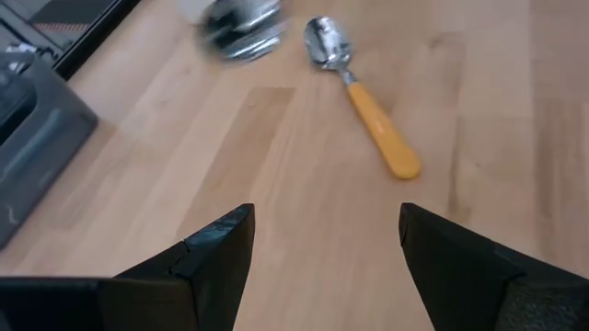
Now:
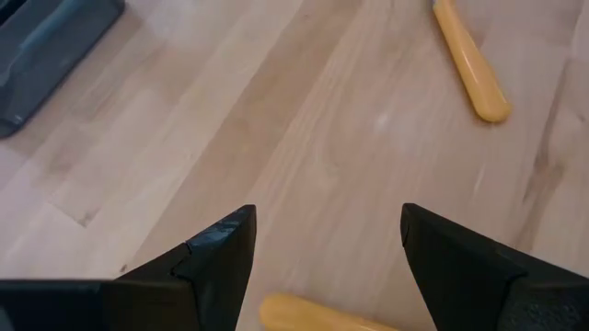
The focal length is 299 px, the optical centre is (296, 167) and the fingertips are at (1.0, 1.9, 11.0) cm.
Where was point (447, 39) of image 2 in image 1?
[362, 114]
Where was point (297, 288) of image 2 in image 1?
out of view
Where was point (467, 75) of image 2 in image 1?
[382, 141]
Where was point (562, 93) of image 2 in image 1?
[460, 145]
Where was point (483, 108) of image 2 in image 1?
[399, 168]
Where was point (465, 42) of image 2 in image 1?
[376, 113]
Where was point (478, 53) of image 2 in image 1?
[388, 121]
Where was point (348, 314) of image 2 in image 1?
out of view
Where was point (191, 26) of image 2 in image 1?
[157, 126]
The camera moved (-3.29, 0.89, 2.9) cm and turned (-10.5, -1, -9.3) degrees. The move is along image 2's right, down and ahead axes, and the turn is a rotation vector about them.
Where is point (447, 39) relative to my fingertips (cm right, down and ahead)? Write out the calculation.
Match in image 1: (362, 114)
Lens distortion: small
Corrected for the turn = (362, 114) rotated by (10.5, 1, 9.3) degrees = (384, 68)
Disparity in x = 384 - 447 = -63 px
Pixels from centre = 384 - 296 = 88 px
Depth = (focal length * move right - pixels from centre * move ahead) / disparity = (299 * (-3.29) - 88 * 2.9) / (-63) = (-983.71 - 255.2) / (-63) = -1238.91 / (-63) = 19.7 cm
Right of the camera ≈ 10.1 cm
Down from the camera ≈ -8.5 cm
Offset = (right, down, depth) - fingertips = (10.1, -8.5, 19.7) - (1.0, 1.9, 11.0) = (9.1, -10.4, 8.7) cm
Between the fingers? no
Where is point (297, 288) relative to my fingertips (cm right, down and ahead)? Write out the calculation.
Match in image 1: out of view, so can't triangulate
Depth by eye ≈ 15.7 cm
Right of the camera = (x - centre x) * depth / focal length = (297 - 296) * 15.7 / 299 = 0.1 cm
Down from the camera = (y - centre y) * depth / focal length = (288 - 167) * 15.7 / 299 = 6.4 cm
Offset = (right, down, depth) - fingertips = (0.1, 6.4, 15.7) - (1.0, 1.9, 11.0) = (-0.9, 4.5, 4.7) cm
Between the fingers? no
